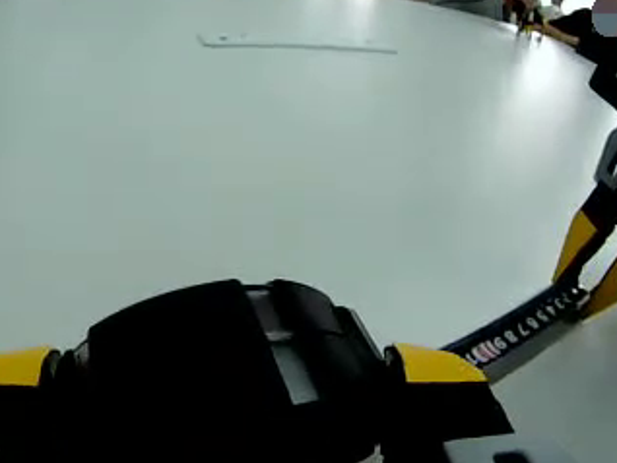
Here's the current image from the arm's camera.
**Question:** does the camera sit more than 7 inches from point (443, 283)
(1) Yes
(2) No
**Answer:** (1)

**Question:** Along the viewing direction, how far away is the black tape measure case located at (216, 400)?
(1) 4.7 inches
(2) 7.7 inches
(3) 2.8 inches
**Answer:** (3)

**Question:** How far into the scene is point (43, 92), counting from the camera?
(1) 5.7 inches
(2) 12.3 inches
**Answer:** (2)

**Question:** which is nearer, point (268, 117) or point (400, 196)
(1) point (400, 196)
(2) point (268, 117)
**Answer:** (1)

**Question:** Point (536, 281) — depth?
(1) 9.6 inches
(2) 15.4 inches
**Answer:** (1)

